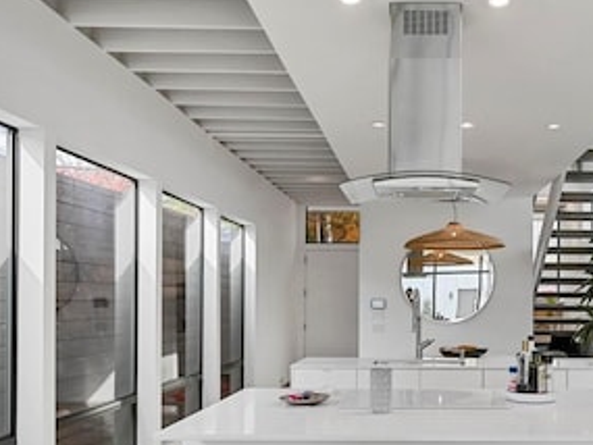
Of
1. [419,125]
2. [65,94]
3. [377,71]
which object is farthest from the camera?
[65,94]

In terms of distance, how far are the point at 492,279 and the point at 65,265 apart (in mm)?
4538

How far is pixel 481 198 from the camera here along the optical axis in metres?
3.09

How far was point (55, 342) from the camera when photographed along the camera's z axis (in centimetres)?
439

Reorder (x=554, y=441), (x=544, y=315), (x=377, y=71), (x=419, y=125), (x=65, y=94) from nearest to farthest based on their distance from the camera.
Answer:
(x=554, y=441), (x=419, y=125), (x=377, y=71), (x=65, y=94), (x=544, y=315)

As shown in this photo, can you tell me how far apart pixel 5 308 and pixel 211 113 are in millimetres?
2839

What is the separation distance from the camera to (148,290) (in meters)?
5.73

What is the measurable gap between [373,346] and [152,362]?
2806mm

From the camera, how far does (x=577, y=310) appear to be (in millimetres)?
7640

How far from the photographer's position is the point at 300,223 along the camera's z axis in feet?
37.3

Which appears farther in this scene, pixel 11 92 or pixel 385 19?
pixel 11 92

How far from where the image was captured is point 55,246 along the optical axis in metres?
4.39

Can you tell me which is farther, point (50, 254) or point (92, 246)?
point (92, 246)

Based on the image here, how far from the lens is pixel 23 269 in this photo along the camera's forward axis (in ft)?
13.8

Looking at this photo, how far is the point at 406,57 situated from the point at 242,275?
6.10m

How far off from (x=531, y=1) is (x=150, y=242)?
12.1 ft

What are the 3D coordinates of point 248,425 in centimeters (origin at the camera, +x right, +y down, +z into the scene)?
(-17, 76, 265)

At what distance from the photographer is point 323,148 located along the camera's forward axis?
763 cm

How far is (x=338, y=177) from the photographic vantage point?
917 centimetres

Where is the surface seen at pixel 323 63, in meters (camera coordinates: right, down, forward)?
(0.16, -0.79, 3.70)

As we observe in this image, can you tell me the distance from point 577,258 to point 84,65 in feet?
18.9

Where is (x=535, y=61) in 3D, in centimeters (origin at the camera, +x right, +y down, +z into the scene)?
(121, -82, 351)

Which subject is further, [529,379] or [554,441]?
[529,379]
